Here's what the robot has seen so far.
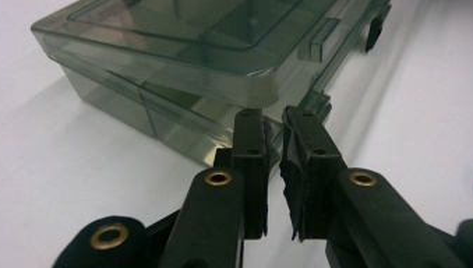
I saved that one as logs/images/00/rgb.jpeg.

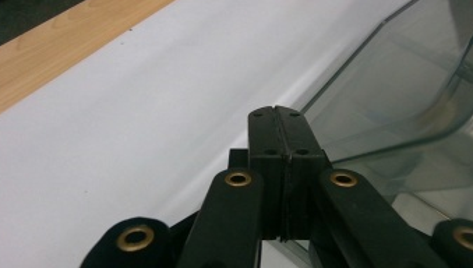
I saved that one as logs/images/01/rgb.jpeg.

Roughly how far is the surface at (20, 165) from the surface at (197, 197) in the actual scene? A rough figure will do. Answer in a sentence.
I get 13 cm.
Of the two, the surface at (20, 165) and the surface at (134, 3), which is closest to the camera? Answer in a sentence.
The nearer one is the surface at (20, 165).
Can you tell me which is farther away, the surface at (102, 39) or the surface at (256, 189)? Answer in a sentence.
The surface at (102, 39) sits farther back.
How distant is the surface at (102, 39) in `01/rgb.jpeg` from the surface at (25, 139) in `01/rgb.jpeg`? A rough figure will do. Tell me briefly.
Roughly 14 cm in a straight line.
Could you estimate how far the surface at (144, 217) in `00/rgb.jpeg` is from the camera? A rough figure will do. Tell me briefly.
Looks like 14 cm.
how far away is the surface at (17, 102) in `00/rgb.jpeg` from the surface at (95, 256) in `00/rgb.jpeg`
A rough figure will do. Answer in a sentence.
I'd say 17 cm.
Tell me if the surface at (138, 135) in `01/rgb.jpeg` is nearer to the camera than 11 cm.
no
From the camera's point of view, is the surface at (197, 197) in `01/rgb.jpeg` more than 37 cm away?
no
